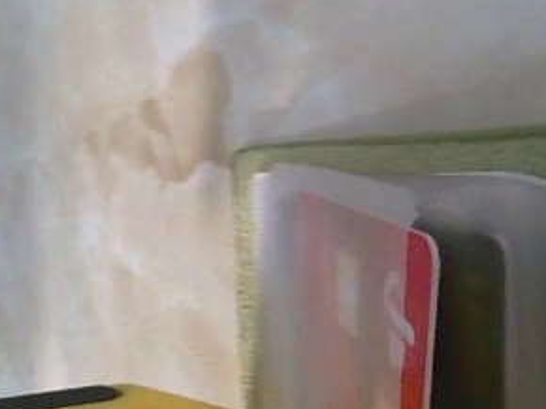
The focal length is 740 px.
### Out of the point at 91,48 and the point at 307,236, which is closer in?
The nearer to the camera, of the point at 91,48 and the point at 307,236, is the point at 307,236.

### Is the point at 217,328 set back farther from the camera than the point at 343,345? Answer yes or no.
Yes

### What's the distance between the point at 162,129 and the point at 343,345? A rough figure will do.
In the real scene, the point at 162,129 and the point at 343,345 are separated by 8 cm, point to point.

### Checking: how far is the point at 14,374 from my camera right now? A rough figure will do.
The point at 14,374 sits 30 cm from the camera.

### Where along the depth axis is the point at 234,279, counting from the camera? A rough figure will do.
The distance between the lens and the point at 234,279 is 16 cm.

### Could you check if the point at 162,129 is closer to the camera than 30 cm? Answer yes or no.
Yes

